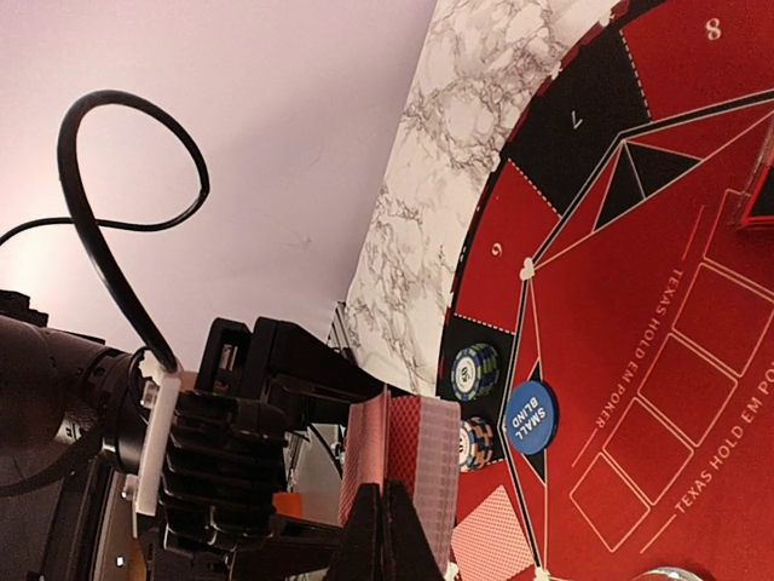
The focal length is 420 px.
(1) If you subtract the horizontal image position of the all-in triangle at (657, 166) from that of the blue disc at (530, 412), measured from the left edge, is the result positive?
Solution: no
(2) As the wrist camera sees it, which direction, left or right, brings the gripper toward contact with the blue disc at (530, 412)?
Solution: right
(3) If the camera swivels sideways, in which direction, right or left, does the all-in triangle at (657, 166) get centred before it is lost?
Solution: right
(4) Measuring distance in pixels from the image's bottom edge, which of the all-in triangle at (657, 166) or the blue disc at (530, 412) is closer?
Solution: the blue disc
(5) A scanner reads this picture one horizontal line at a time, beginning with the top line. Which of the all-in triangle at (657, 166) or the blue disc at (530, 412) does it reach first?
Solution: the all-in triangle
